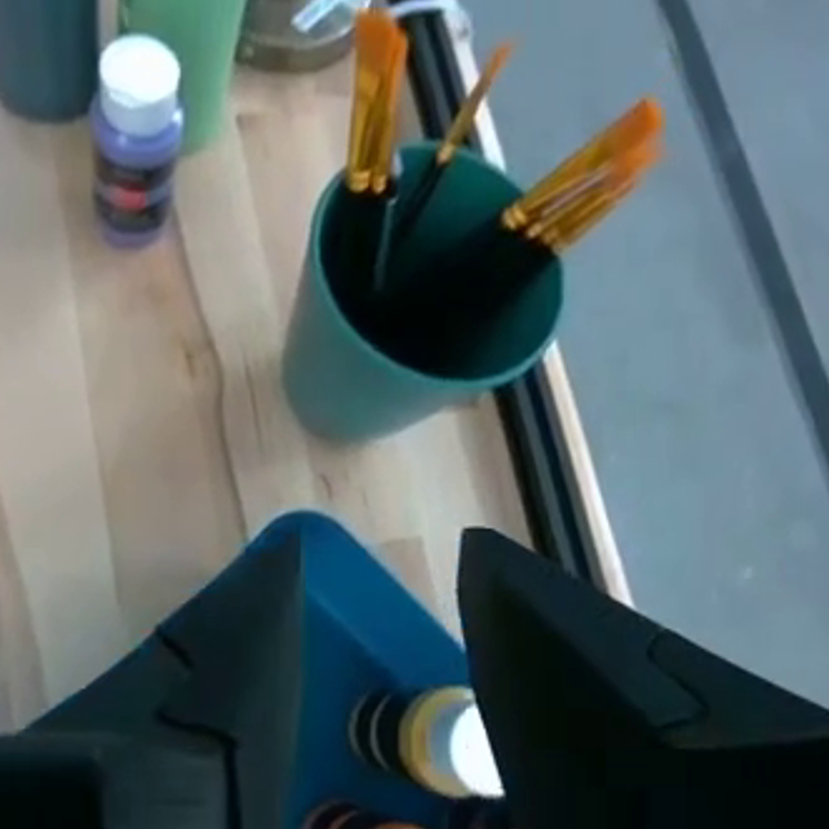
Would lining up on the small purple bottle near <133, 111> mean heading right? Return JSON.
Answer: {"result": false}
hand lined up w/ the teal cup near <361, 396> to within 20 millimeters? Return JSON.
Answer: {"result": false}
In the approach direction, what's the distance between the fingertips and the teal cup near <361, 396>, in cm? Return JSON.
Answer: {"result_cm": 17.3}
